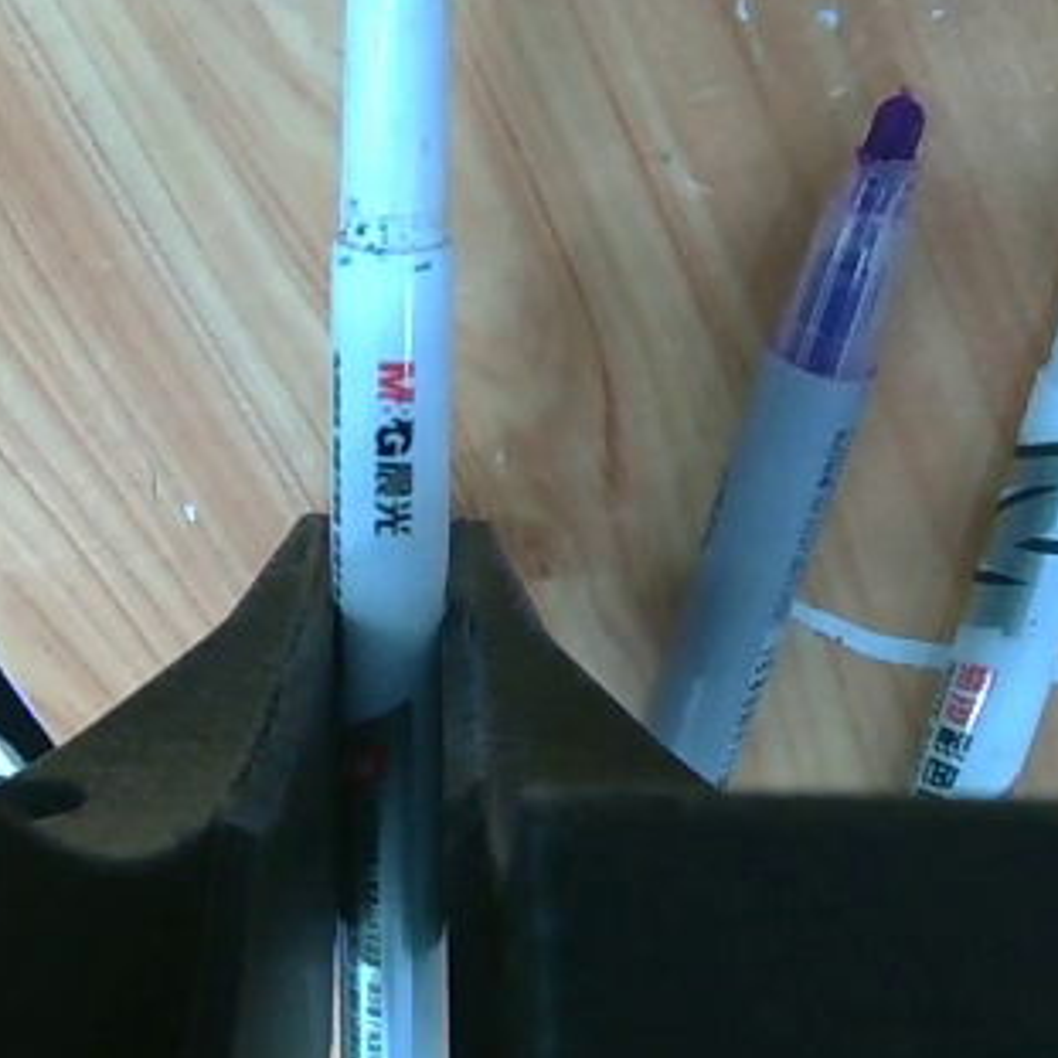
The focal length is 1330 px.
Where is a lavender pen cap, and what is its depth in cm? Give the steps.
Position in the image: (828, 331)
Endpoints: (817, 371), (917, 103)
Span in pixels = sqrt((917 - 817)^2 + (371 - 103)^2) = 286 px
Actual span ≈ 2.6 cm
Depth = focal length * actual span / span in pixels = 1330 * 2.6 / 286 = 12.1 cm
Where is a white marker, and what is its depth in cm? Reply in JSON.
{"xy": [389, 253], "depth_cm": 10.1}
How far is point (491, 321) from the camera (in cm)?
13.9
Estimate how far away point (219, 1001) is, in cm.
6.3
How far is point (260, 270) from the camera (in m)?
0.141
